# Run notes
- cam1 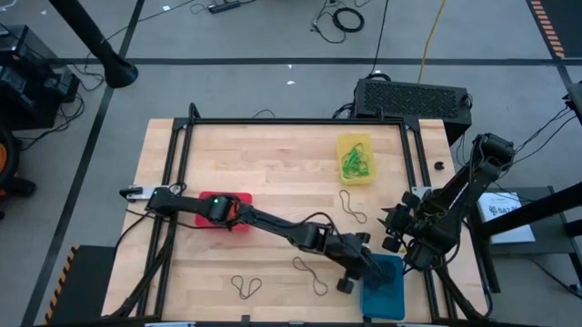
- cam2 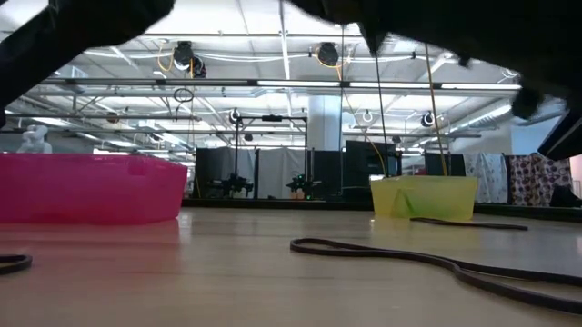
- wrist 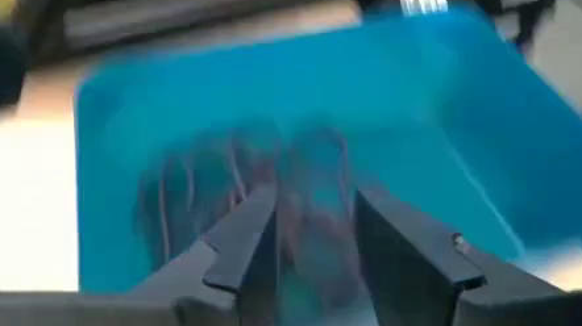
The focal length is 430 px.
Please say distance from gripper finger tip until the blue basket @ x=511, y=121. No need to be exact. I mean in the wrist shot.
Approximately 13 cm
